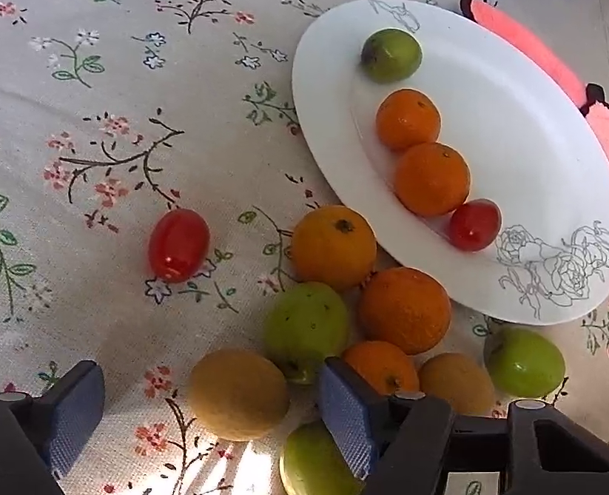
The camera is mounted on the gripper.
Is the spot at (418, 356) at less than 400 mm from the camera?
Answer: Yes
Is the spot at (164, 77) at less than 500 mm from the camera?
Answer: Yes
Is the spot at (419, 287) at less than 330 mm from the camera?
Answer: Yes
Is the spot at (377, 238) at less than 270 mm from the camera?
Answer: Yes
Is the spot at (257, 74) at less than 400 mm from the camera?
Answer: Yes
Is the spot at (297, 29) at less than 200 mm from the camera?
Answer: No
